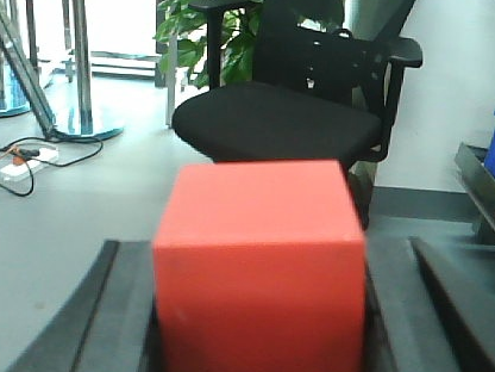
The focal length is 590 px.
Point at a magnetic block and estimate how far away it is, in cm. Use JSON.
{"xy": [259, 241], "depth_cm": 8.3}
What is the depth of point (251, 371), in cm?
9.0
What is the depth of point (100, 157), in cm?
227.7
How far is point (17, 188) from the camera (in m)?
2.01
